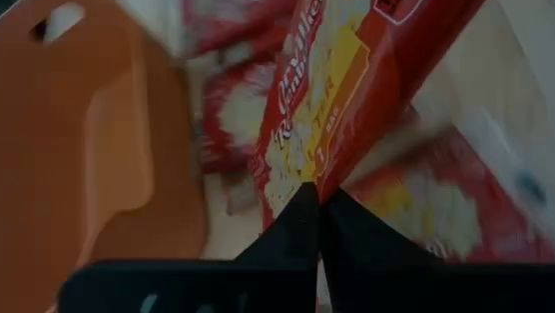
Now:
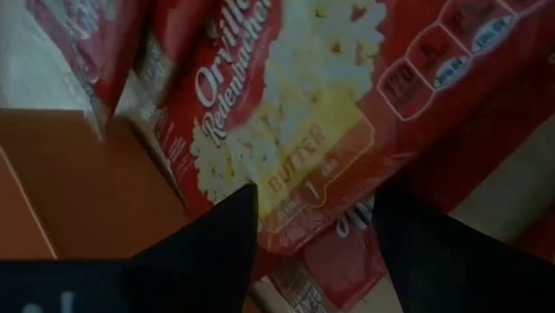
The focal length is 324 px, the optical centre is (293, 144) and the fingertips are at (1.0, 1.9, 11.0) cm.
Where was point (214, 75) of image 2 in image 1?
[284, 82]
